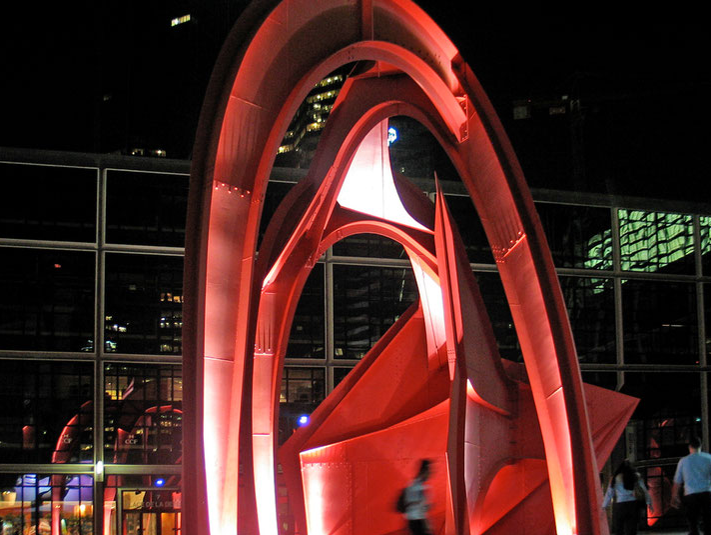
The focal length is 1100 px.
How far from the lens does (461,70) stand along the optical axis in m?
17.1

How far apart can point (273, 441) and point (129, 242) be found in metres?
19.7

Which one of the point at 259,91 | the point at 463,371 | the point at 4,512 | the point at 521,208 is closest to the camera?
the point at 259,91

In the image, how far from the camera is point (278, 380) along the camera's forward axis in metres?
19.5

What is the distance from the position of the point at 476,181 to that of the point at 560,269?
25701 millimetres

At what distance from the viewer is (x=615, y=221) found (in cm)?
4359

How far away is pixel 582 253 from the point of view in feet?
141

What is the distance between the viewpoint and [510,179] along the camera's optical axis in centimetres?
1679

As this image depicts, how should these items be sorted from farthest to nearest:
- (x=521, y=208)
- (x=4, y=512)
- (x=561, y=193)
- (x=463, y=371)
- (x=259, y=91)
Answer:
(x=561, y=193), (x=4, y=512), (x=463, y=371), (x=521, y=208), (x=259, y=91)

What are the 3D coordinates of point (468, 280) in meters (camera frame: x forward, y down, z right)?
(20.63, 0.24, 2.11)

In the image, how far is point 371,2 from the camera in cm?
1578

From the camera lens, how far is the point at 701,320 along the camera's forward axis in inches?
1742

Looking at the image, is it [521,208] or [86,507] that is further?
[86,507]

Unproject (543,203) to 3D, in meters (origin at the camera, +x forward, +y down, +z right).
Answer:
(43.04, -2.48, 7.30)

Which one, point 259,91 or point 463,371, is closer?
point 259,91

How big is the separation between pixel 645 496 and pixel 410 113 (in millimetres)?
7908

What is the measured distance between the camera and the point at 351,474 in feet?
66.2

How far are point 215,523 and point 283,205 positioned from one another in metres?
7.04

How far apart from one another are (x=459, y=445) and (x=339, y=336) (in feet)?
64.7

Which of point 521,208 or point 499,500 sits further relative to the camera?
point 499,500

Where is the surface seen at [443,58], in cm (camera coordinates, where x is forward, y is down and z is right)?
(1716, -324, 137)

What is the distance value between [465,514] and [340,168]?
640 cm

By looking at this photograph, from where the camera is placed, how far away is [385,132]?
2076cm
